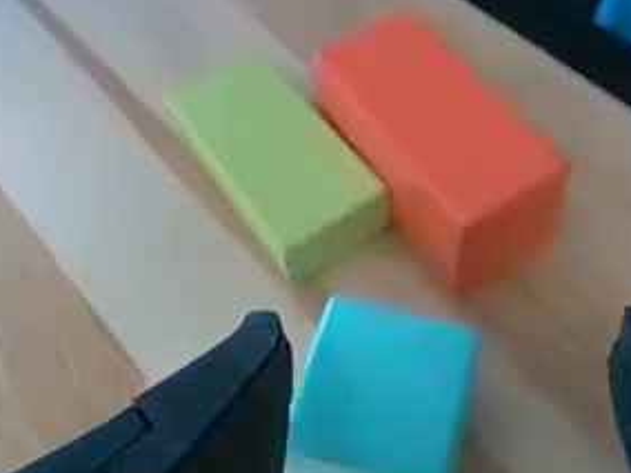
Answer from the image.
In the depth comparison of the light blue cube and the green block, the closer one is the light blue cube.
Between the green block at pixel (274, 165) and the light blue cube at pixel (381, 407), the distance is seven centimetres.
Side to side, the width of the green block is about three centimetres.
